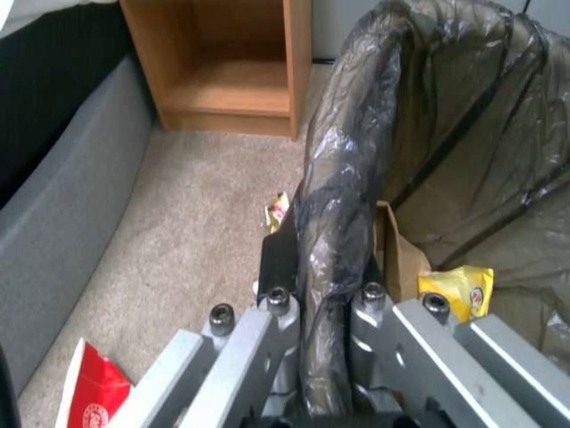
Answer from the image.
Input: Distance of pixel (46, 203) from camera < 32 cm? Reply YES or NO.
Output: NO
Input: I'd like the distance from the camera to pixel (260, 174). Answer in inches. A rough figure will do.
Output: 29 in or so.
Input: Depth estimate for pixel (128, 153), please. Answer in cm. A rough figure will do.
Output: Around 70 cm.
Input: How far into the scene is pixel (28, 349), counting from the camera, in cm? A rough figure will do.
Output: The depth is 50 cm.
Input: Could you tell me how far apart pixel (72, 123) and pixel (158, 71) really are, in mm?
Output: Estimated: 272 mm.
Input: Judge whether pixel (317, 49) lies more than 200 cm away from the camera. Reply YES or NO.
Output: NO
